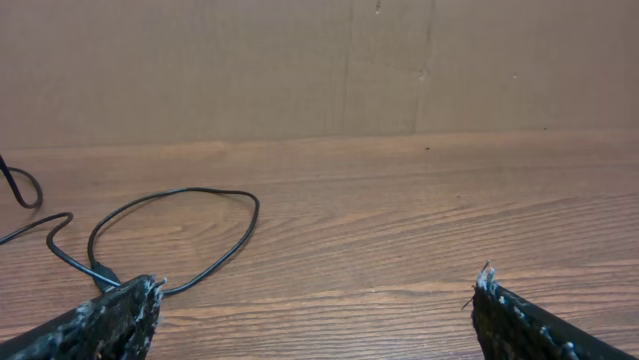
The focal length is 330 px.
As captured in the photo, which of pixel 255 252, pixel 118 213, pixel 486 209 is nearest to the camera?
pixel 255 252

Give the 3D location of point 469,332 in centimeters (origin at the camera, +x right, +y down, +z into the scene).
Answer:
(12.6, 12.8, 27.2)

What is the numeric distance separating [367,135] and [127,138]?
1.455 ft

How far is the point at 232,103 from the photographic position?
57.6 cm

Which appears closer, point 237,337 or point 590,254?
point 237,337

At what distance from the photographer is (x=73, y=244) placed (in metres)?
0.35

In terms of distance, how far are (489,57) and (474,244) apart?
41.4cm

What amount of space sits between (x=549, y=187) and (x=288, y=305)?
17.05 inches

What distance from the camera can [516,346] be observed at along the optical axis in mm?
77

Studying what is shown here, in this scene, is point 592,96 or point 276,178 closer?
point 276,178

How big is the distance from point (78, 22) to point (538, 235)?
2.310 feet

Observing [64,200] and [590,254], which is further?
[64,200]

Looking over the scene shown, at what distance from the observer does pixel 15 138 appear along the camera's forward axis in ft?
1.80

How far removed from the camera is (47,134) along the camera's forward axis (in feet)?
1.81

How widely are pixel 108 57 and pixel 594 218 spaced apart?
0.74 meters

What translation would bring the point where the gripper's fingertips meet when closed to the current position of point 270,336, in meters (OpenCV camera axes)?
(-0.041, 0.094, 0.171)

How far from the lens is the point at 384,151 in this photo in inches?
22.85

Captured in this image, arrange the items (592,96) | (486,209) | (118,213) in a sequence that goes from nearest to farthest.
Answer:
1. (118,213)
2. (486,209)
3. (592,96)

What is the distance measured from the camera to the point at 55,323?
0.211ft

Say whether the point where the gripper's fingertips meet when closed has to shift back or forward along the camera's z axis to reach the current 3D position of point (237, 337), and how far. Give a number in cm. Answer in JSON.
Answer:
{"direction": "forward", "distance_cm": 16.9}

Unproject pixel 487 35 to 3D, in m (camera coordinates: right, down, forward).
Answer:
(0.306, -0.265, 0.588)

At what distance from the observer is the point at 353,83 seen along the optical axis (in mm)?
593

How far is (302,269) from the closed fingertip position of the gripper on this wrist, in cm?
24.3

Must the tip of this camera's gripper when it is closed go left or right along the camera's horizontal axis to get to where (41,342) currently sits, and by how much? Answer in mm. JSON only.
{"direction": "left", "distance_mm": 49}

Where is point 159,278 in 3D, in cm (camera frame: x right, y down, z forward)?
(-15.8, 9.6, 31.6)

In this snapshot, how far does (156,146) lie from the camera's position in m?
0.58

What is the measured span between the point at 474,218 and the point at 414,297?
6.54 inches
